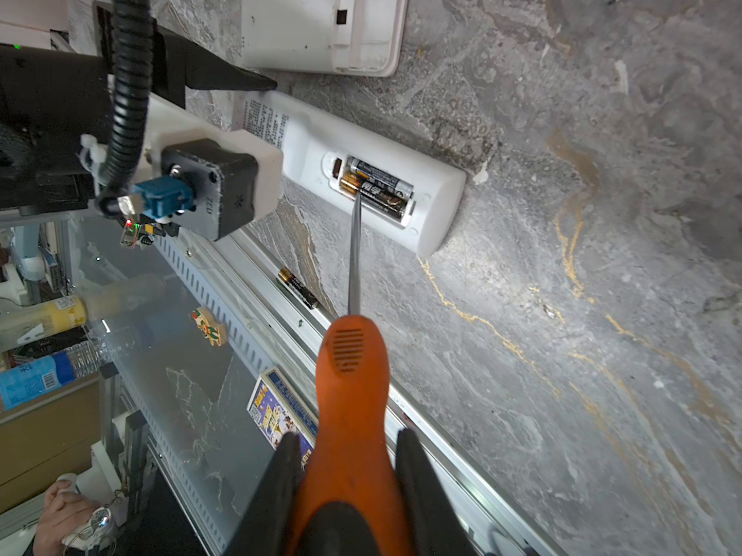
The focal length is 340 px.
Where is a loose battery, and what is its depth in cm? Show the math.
Location: (297, 288)
Edges: (280, 270), (316, 307)
Apparent span = sqrt((316 - 280)**2 + (307 - 270)**2) = 52 px
True span ~ 4.4 cm
Distance = focal length * true span / apparent span = 340 * 4.4 / 52 = 28.8 cm
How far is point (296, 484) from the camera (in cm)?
7.5
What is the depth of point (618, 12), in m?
0.14
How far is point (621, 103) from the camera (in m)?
0.14
